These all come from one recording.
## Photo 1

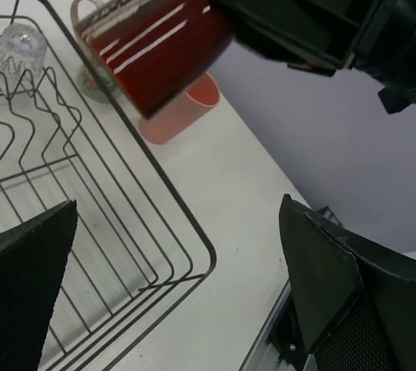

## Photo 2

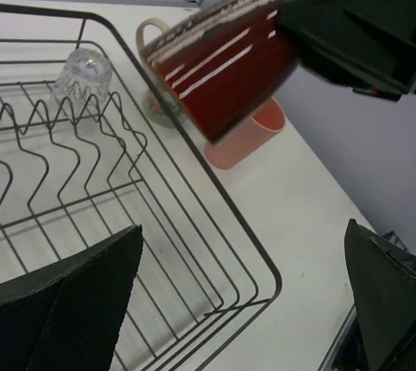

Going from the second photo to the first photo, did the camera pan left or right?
Right.
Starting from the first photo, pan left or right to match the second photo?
Left.
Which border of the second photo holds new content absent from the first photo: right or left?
Left.
